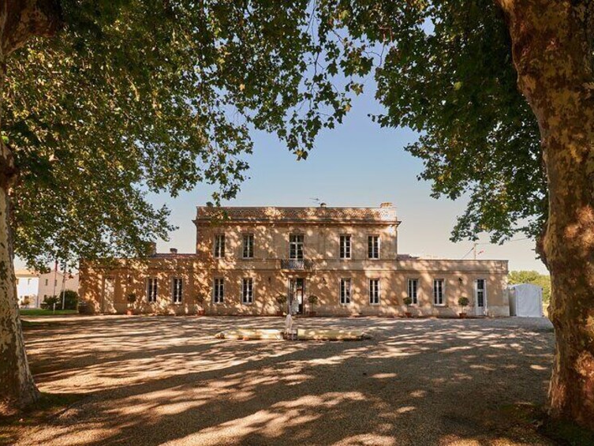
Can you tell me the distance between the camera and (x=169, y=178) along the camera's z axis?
32.9 feet

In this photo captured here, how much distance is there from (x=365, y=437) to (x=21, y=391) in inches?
149

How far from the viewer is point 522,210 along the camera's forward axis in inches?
494

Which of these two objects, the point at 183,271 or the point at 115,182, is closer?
the point at 115,182

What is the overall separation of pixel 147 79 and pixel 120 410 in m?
5.28

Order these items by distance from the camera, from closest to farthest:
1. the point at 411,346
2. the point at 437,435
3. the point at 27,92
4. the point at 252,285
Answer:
the point at 437,435 → the point at 27,92 → the point at 411,346 → the point at 252,285

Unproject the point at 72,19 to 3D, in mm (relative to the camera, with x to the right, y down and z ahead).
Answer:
(-3301, -2994, 5190)

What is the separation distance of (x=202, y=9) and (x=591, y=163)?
585 centimetres

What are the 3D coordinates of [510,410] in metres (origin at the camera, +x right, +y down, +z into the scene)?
(2.59, 2.28, 4.43)

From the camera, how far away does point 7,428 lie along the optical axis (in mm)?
3501

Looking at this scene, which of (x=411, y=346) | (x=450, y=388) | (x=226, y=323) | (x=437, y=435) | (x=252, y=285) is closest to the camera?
(x=437, y=435)

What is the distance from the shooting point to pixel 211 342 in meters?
10.7

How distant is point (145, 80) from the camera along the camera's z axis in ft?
20.6

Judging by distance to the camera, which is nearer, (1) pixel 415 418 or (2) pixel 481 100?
(1) pixel 415 418

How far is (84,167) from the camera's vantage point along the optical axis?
9959 millimetres

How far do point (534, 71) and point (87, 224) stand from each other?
46.8 feet

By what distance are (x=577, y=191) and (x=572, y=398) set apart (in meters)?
2.04

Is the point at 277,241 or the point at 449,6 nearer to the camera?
the point at 449,6

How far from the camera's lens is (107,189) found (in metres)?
11.3

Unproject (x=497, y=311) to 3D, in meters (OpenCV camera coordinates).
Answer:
(13.51, 5.98, 24.64)

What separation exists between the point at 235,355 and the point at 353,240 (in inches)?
716

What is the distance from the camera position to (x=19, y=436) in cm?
341

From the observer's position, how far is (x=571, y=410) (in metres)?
3.63
